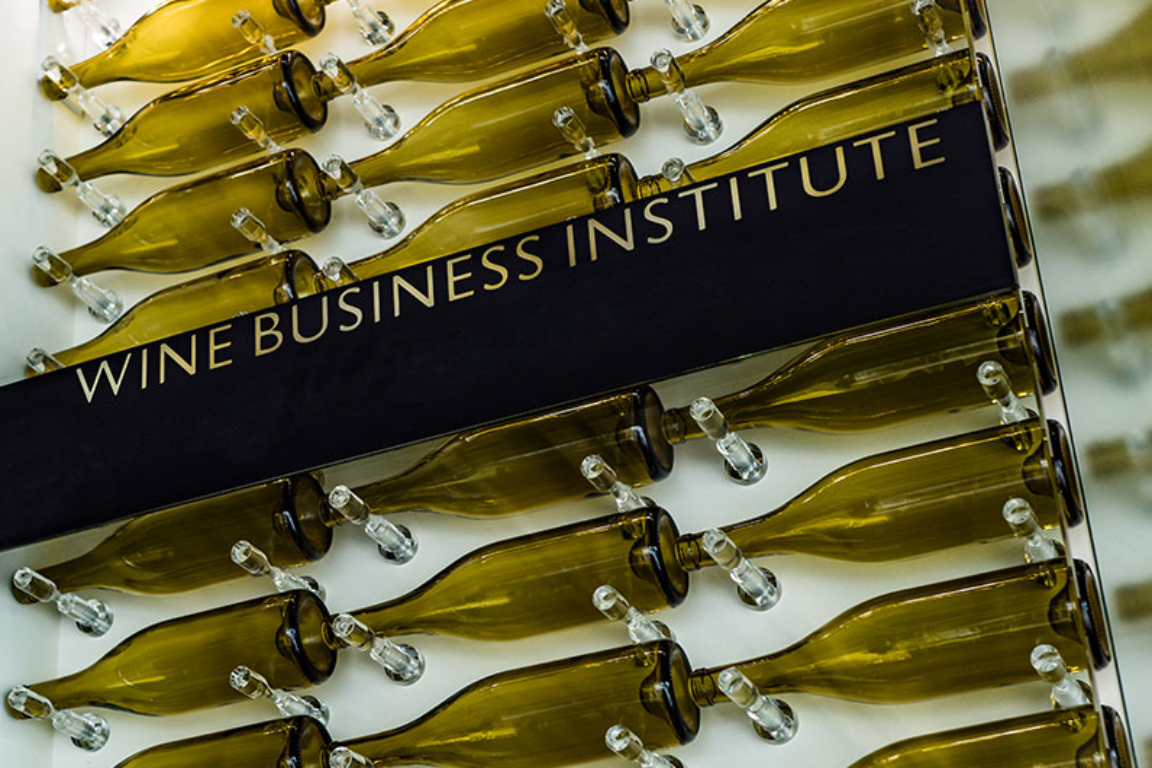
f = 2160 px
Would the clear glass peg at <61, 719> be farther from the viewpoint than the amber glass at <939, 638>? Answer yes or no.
Yes.
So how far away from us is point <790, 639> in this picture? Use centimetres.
154.5 cm.
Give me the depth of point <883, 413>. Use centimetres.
157.9 cm.
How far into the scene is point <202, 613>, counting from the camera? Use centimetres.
170.4 cm.
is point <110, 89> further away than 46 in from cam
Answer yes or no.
Yes.
